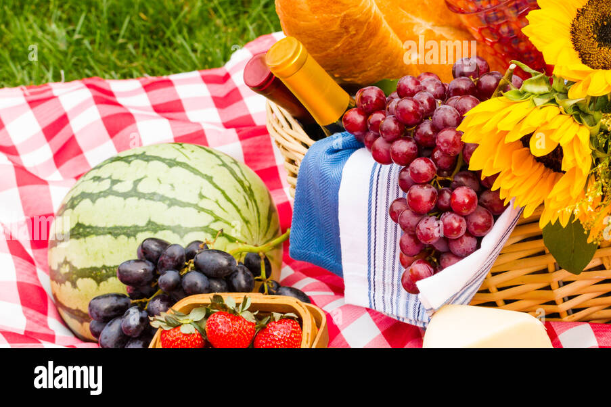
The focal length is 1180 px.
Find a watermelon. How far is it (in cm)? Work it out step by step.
Location: (150, 210)
Opposite edges: (49, 258), (256, 175)
Apparent size = √((256 − 49)² + (258 − 175)²) = 223 px
Actual size ≈ 19.7 cm
Distance = focal length × actual size ÷ apparent size = 1180 × 19.7 ÷ 223 = 104.2 cm
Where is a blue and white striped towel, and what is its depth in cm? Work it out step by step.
Location: (373, 235)
Opposite edges: (298, 179), (468, 302)
Apparent size = √((468 − 298)² + (302 − 179)²) = 210 px
Actual size ≈ 17.5 cm
Distance = focal length × actual size ÷ apparent size = 1180 × 17.5 ÷ 210 = 98.3 cm
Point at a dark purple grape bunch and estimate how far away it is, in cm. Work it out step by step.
Location: (430, 164)
Opposite edges: (421, 74), (440, 268)
Apparent size = √((440 − 421)² + (268 − 74)²) = 195 px
Actual size ≈ 15.2 cm
Distance = focal length × actual size ÷ apparent size = 1180 × 15.2 ÷ 195 = 92.0 cm
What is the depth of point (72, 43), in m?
1.47
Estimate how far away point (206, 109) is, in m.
1.34
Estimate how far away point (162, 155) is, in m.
1.08
